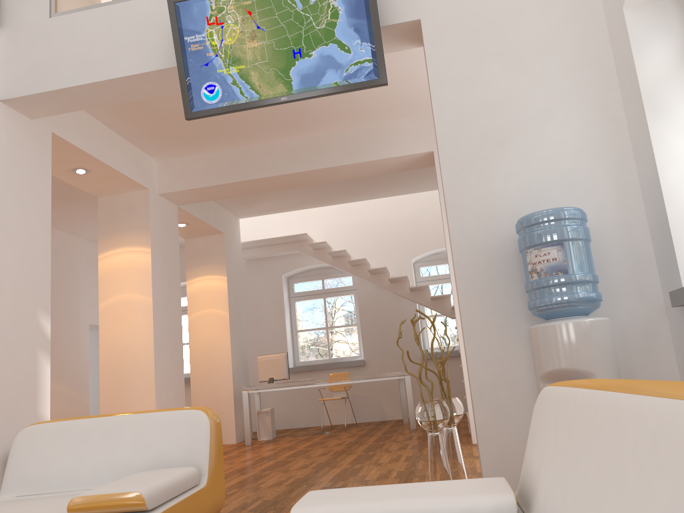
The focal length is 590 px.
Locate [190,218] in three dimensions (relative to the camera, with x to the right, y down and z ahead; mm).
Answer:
(-2015, -500, 7855)

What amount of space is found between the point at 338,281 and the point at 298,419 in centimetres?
339

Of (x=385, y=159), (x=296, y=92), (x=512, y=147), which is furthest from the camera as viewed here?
(x=385, y=159)

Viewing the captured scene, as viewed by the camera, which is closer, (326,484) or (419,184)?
(326,484)

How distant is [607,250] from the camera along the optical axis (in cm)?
343

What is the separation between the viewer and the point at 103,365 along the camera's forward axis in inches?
248

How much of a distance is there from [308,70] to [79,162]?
2.95 meters

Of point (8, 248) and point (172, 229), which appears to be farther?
point (172, 229)

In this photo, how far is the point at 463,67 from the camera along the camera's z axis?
3796 mm

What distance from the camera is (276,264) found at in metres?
10.5

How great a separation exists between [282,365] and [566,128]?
5.61 metres

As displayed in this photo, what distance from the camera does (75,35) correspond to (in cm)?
440

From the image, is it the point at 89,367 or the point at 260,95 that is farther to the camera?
the point at 89,367

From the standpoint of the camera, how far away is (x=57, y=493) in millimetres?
2464

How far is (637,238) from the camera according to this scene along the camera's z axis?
341 cm

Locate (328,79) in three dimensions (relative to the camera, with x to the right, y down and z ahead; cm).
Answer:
(-9, -116, 386)

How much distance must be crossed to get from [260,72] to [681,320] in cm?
291

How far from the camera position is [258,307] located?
10.5m

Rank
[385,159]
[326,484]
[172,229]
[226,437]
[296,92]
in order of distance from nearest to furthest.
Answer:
[296,92] → [326,484] → [385,159] → [172,229] → [226,437]

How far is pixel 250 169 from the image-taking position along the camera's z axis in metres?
6.63

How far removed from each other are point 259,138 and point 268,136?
0.36 ft

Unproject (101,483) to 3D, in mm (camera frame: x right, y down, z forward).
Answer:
(-1002, 949, 2473)

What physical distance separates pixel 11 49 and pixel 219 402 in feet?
17.4
